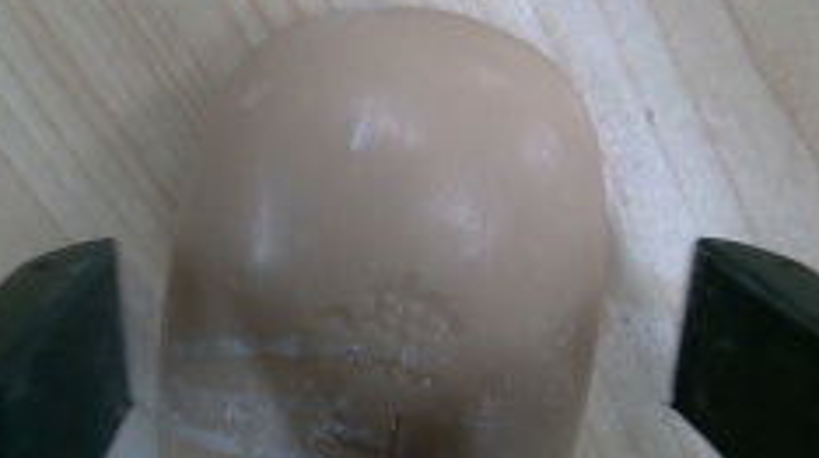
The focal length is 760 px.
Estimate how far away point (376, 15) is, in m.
0.084
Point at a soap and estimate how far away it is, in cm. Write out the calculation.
Location: (390, 284)
Edge pixels: (167, 299), (588, 369)
Apparent size = sqrt((588 - 167)^2 + (369 - 299)^2) = 427 px
Real size: about 4.8 cm
Distance from the camera = focal length * real size / apparent size = 760 * 4.8 / 427 = 8.5 cm
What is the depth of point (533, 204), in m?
0.079
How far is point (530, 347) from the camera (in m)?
0.081
